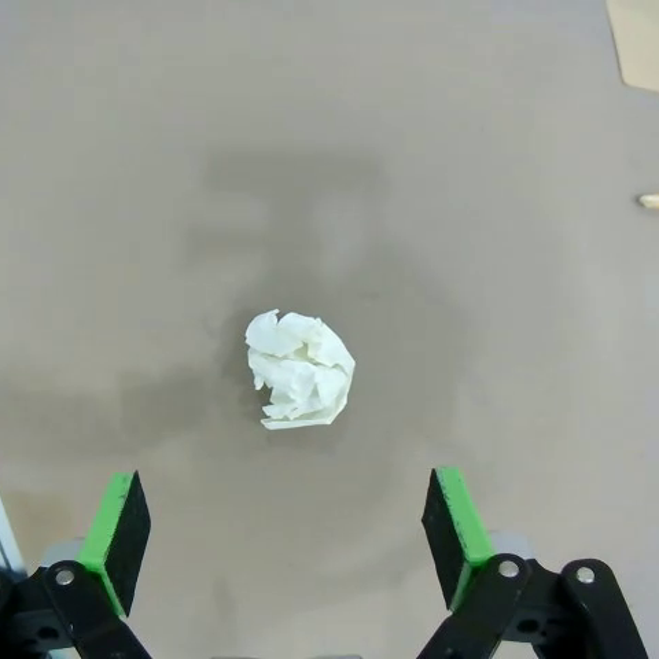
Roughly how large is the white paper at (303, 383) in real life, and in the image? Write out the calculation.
True size ≈ 5.0 cm
Edges: (295, 313), (309, 425)
Apparent size = √((309 - 295)² + (425 - 313)²) = 113 px
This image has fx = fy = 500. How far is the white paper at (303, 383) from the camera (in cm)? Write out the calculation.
Depth = focal length × true size / apparent size = 500 × 5.0 / 113 = 22.1 cm
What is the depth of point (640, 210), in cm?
21.7
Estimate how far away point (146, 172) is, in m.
0.21
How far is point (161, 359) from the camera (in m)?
0.23
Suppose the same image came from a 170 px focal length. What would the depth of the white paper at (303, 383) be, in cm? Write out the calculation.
Depth = focal length × true size / apparent size = 170 × 5.0 / 113 = 7.5 cm
